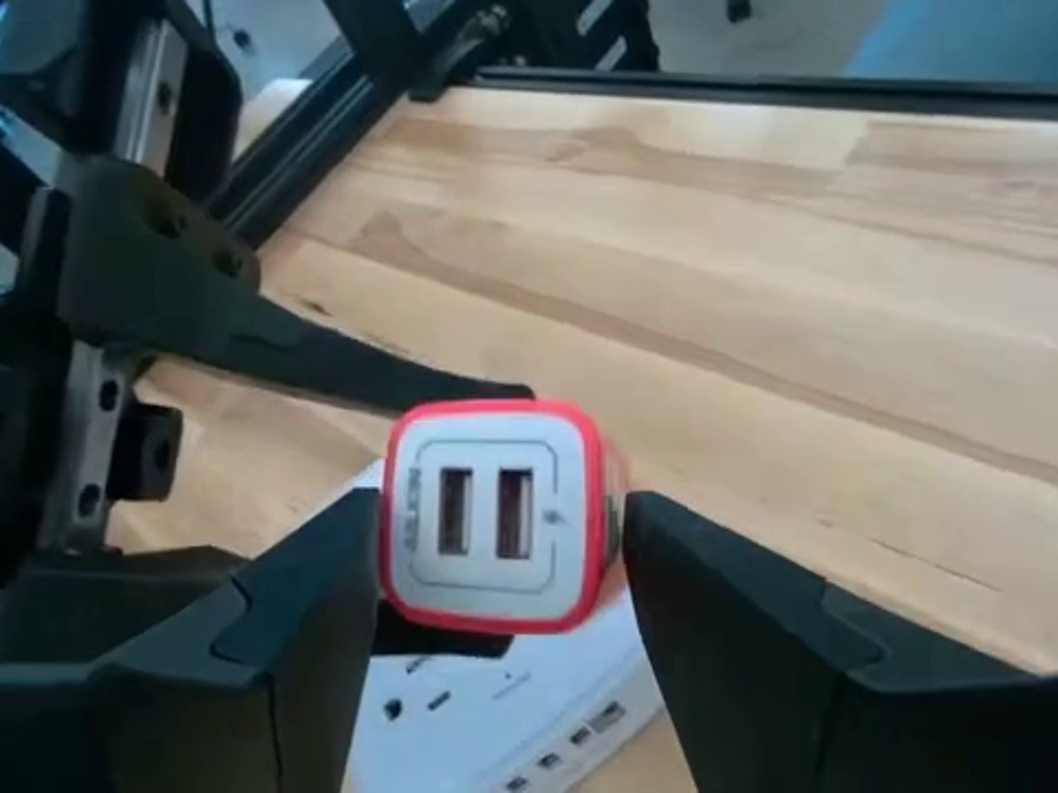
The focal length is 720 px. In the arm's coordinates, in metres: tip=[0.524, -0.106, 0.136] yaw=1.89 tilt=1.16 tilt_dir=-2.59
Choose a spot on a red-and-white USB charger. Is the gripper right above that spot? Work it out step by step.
Red-and-white USB charger: pixel (492, 547)
Going straight down, the gripper lands at: (512, 528)
Offset right in the picture ~ 0.001 m
Offset up in the picture ~ -0.009 m
Picture right, in the arm's axes = (cos(yaw), sin(yaw)) = (cos(1.89), sin(1.89)) = (-0.314, 0.949)
Picture up, in the arm's axes = (-sin(yaw), cos(yaw)) = (-0.949, -0.314)
Move = offset right * picture right + offset up * picture up = 0.001 * (-0.314, 0.949) + (-0.009) * (-0.949, -0.314) = (0.008, 0.004) m
New position = tip + move = (0.524, -0.106) + (0.008, 0.004) = (0.532, -0.102) m
Distance to move = sqrt(0.008**2 + 0.004**2) = 0.009 m
Lined up (within 0.02 m)? 0.009 < 0.02, so yes
